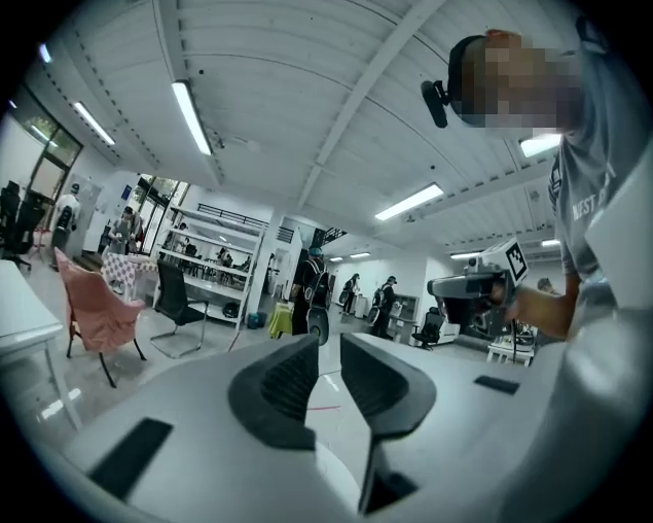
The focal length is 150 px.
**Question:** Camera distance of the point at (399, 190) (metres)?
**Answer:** It's 2.175 metres away.

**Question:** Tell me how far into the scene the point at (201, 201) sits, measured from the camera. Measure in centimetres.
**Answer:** Looks like 618.9 centimetres.

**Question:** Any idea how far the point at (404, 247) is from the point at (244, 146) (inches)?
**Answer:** ~168.0 inches

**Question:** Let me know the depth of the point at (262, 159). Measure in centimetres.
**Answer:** Roughly 209.6 centimetres.

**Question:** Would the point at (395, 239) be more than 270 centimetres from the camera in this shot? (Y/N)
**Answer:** Y.

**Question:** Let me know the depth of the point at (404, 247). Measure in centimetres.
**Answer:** It's 407.9 centimetres away.

